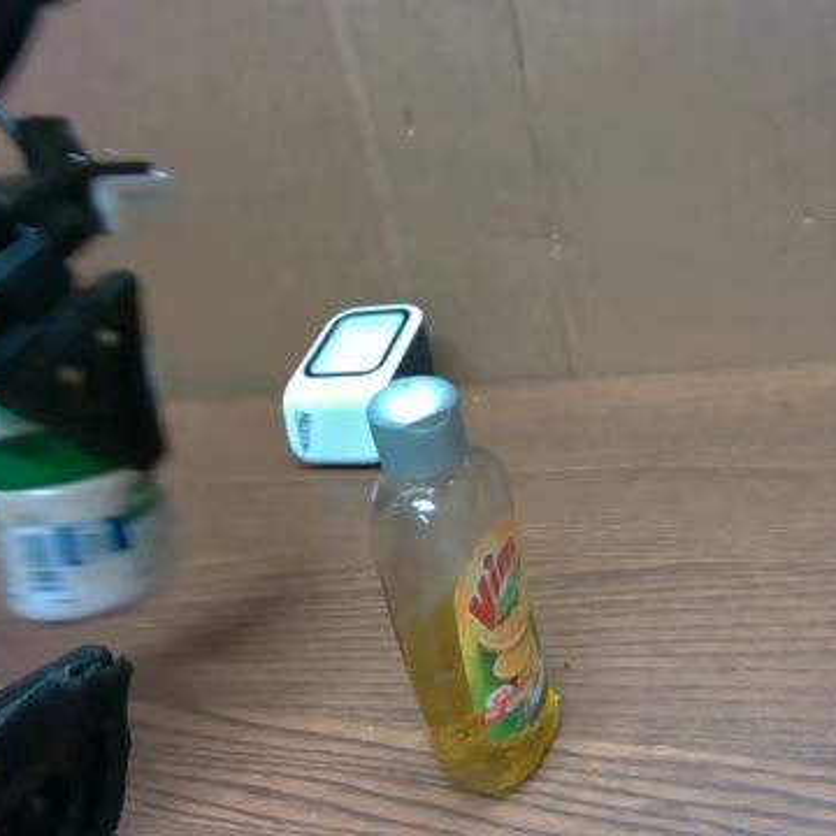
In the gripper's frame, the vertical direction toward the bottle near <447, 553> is down.
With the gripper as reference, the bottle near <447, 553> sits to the left.
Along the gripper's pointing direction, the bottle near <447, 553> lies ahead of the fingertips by 14 centimetres.
